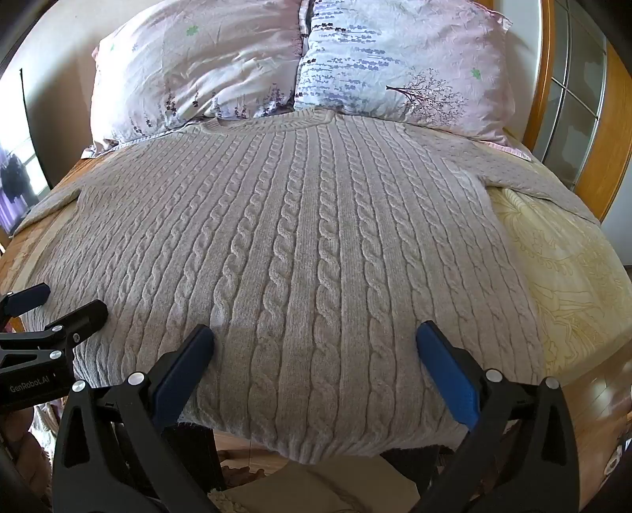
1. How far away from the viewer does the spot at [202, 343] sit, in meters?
0.089
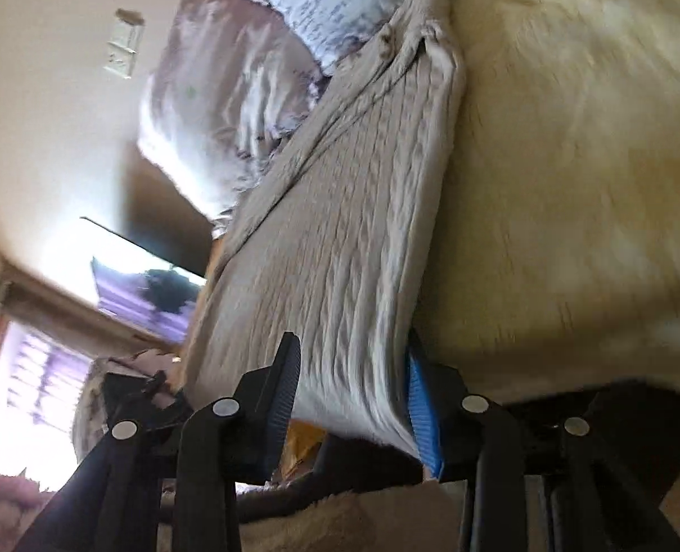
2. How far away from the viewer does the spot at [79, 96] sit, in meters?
0.655
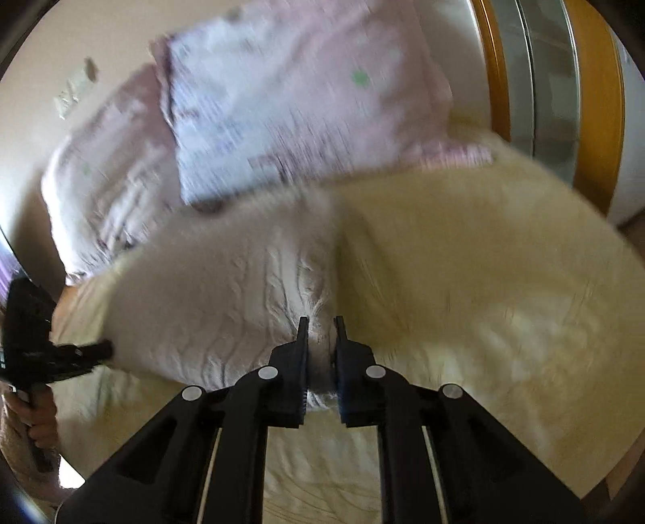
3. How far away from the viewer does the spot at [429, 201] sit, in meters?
0.236
